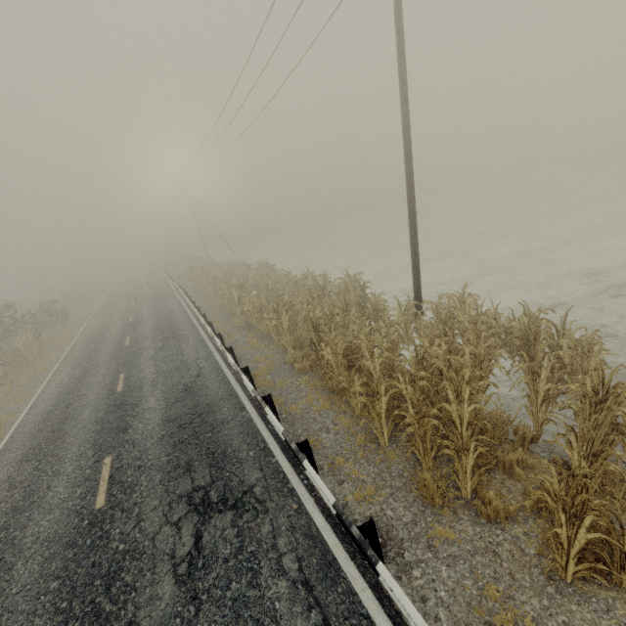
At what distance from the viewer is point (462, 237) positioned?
2489cm

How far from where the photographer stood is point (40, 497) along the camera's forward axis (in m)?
7.30

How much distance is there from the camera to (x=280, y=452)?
691cm

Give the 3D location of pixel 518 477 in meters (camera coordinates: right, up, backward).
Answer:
(3.43, -2.74, -5.21)

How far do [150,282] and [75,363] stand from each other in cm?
2515

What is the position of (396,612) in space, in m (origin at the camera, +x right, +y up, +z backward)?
(1.06, -3.80, -3.96)

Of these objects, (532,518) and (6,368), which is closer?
(532,518)

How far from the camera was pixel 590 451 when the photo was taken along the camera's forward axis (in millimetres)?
4902

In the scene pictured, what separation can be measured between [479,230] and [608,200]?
9.46 meters

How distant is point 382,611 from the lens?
12.9ft

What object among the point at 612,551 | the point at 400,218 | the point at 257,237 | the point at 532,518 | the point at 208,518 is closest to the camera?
the point at 612,551

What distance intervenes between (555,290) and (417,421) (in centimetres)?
1051

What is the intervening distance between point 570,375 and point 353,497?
5.30 m

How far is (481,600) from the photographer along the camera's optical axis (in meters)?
3.94

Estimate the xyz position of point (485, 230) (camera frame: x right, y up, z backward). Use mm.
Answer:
(13875, 6643, -25156)

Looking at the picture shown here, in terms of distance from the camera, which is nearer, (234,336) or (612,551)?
(612,551)

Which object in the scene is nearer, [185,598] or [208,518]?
[185,598]

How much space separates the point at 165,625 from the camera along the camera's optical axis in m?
4.28

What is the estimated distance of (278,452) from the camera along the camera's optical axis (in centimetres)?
693

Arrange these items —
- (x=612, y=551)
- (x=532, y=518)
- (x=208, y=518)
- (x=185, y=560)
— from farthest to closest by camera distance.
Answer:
(x=208, y=518) > (x=185, y=560) > (x=532, y=518) > (x=612, y=551)

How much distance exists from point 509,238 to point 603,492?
2017 centimetres

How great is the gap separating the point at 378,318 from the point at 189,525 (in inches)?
332

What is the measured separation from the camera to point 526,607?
3770mm
